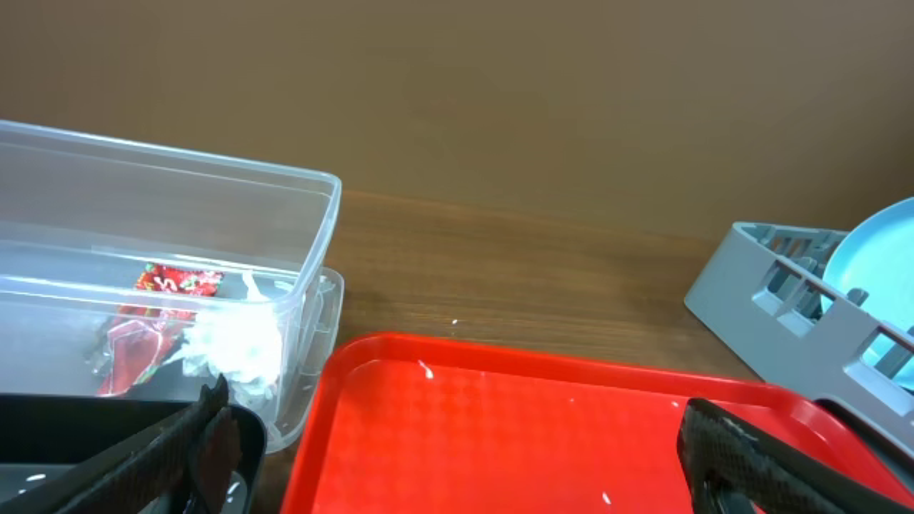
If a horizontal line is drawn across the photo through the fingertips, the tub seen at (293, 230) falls above it.
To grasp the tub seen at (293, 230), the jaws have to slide left.
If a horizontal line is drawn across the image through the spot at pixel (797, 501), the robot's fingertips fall above it.
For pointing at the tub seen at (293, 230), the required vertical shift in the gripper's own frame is down.
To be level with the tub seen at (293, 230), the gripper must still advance 279mm.
